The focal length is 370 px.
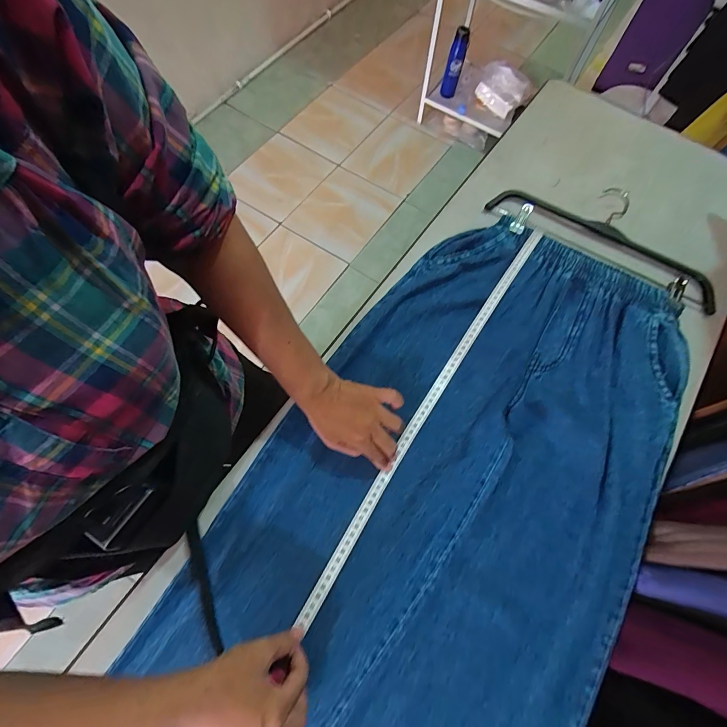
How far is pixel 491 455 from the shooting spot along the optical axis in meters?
0.431

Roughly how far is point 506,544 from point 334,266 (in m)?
1.181

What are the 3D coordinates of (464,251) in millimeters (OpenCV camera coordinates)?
(149, -165, 540)

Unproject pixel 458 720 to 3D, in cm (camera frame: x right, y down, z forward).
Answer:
(9.5, 35.6, 36.7)

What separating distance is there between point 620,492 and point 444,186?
1373 mm

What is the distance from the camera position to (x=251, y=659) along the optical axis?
32.4 cm

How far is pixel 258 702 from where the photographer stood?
31.0 cm

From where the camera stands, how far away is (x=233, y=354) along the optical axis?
0.557 meters

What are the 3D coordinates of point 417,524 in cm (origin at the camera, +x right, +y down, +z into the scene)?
(6.2, 18.6, 42.6)

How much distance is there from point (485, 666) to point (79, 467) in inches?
16.68

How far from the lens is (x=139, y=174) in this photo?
0.718 feet

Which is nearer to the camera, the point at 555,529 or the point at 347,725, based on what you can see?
the point at 347,725

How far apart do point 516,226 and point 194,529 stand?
1.970 ft

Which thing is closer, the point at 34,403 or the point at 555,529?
the point at 34,403

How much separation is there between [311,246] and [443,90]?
87.0cm

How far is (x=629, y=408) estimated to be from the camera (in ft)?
1.540

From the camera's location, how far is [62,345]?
0.197 meters

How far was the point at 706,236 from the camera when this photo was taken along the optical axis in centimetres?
62.2

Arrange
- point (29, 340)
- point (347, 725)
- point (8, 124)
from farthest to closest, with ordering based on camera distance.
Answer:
1. point (347, 725)
2. point (29, 340)
3. point (8, 124)

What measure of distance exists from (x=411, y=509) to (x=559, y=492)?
180 millimetres

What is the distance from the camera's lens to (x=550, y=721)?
1.197 ft

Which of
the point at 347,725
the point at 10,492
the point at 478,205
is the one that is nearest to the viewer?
the point at 10,492

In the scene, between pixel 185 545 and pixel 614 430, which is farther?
pixel 614 430
